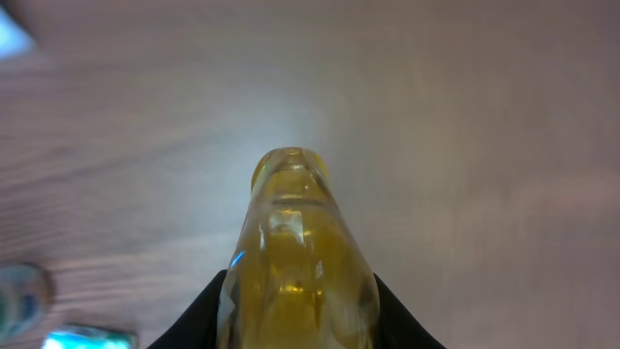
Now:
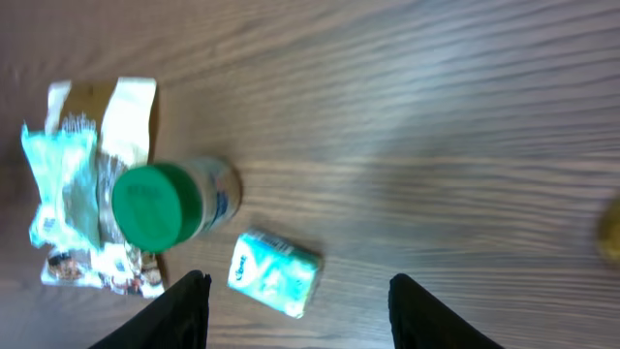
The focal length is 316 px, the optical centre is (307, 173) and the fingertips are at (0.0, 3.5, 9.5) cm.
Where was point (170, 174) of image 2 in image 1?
out of view
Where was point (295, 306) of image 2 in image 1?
out of view
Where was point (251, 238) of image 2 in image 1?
[61, 335]
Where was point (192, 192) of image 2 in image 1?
out of view
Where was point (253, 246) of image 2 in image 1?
[64, 342]
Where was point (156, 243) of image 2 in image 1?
out of view
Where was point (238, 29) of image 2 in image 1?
[50, 154]
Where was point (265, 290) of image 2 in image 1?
out of view
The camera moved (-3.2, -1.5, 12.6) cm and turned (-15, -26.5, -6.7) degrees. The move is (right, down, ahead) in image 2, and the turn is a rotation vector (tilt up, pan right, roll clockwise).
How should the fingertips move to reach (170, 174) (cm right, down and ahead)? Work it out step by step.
Same point in image 1: out of view, so can't triangulate
Depth by eye ~ 22.4 cm
Right of the camera = (x - centre x) * depth / focal length = (170 - 307) * 22.4 / 316 = -9.7 cm
Down from the camera = (y - centre y) * depth / focal length = (174 - 173) * 22.4 / 316 = 0.1 cm
From the fingertips = (right, down, depth) - fingertips = (-9.7, 0.1, 22.4) - (0.0, 3.5, 9.5) = (-9.7, -3.4, 12.9) cm
Between the fingers? no
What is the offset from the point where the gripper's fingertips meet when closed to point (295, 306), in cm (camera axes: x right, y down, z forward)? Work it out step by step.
Same point in image 1: out of view, so can't triangulate
Depth by eye ~ 26.4 cm
Right of the camera ~ -1.0 cm
Down from the camera ~ 11.3 cm
From the fingertips = (right, down, depth) - fingertips = (-1.0, 11.3, 26.4) - (0.0, 3.5, 9.5) = (-1.0, 7.8, 16.9) cm
Between the fingers? no
